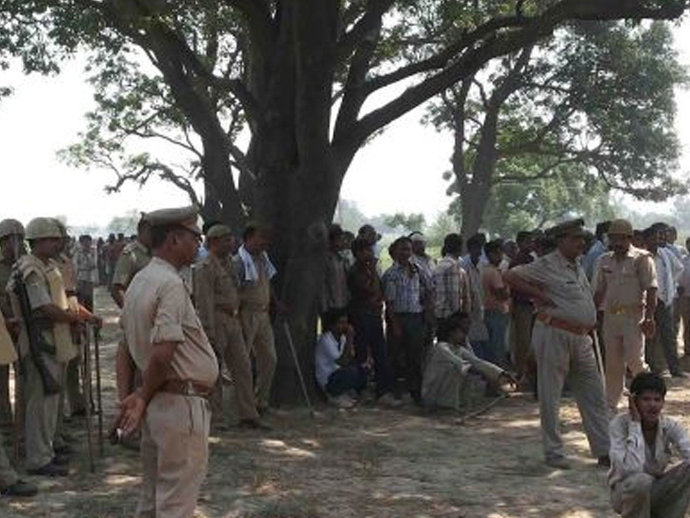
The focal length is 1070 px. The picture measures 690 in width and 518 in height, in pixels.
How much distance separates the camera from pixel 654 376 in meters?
6.27

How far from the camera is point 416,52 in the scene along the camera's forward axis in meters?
22.6

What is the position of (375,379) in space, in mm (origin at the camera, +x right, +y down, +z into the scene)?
(320, 1296, 11516)

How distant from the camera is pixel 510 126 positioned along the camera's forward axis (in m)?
34.6

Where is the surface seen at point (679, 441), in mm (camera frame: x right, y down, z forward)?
(1864, 1020, 6049)

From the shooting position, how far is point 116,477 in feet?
25.8

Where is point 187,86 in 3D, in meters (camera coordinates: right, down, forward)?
(-2.41, -2.63, 16.28)

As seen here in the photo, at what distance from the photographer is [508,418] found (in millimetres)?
10551

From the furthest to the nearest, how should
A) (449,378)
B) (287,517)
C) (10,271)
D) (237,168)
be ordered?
(237,168)
(449,378)
(10,271)
(287,517)

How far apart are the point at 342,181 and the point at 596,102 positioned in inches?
872

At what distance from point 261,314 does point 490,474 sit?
9.17 feet

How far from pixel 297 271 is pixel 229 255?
1.42 meters

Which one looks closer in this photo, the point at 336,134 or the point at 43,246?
the point at 43,246

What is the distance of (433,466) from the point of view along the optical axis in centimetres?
834

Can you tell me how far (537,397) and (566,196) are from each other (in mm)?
43932

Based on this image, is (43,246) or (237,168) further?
(237,168)

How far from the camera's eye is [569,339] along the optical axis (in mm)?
8116

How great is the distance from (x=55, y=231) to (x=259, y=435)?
9.13ft

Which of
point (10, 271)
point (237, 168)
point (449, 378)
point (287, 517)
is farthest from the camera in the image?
point (237, 168)

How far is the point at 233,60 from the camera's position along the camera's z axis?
23476 mm

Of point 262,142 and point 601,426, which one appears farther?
point 262,142

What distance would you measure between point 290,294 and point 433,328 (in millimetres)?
1681

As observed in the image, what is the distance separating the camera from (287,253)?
1095cm
